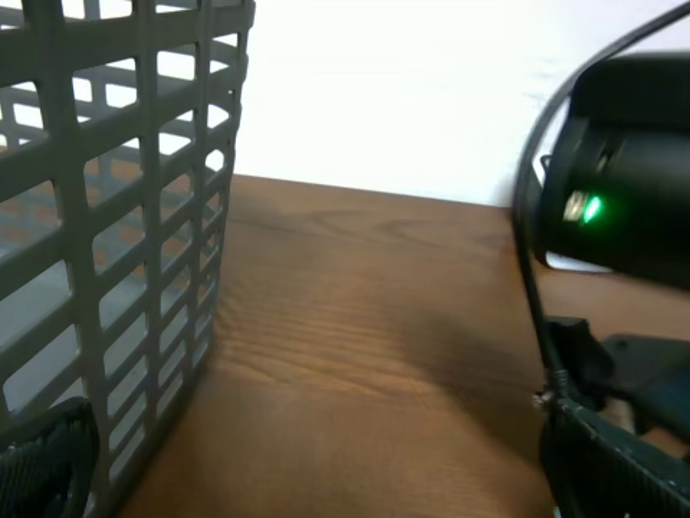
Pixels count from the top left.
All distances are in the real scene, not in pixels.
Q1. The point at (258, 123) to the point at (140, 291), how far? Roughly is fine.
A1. 451 millimeters.

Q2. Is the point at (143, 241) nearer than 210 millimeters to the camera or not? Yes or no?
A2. Yes.

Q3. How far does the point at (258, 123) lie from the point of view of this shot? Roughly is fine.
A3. 587 millimeters.

